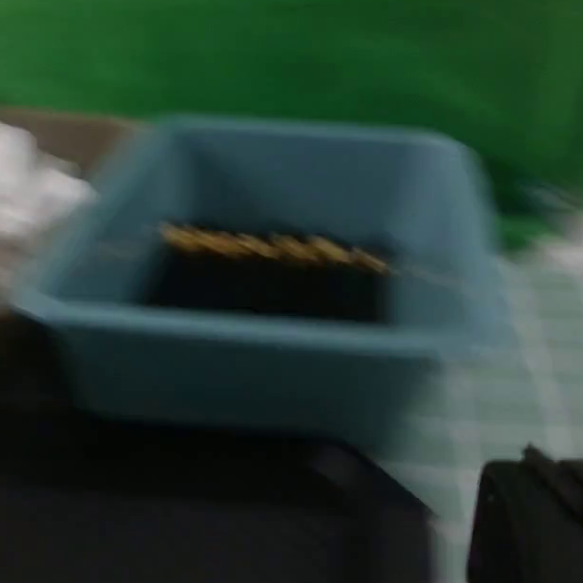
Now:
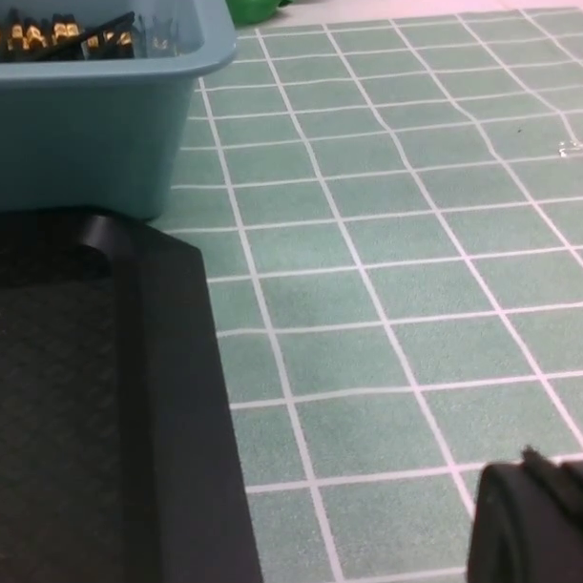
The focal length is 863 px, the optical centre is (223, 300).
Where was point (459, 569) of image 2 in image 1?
out of view
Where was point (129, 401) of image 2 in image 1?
out of view
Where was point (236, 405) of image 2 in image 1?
out of view
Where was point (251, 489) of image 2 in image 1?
out of view
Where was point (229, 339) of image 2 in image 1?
out of view
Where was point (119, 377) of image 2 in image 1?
out of view
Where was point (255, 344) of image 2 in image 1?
out of view
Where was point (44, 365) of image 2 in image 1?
out of view
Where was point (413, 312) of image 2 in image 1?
out of view
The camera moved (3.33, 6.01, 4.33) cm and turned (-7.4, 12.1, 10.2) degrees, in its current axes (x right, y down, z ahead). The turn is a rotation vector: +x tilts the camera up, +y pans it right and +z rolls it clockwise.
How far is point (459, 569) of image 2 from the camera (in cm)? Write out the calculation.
In image 1: out of view, so can't triangulate
Depth by eye ≈ 26.8 cm
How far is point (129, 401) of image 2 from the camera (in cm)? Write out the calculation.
In image 1: out of view, so can't triangulate
Depth by eye ≈ 31.5 cm
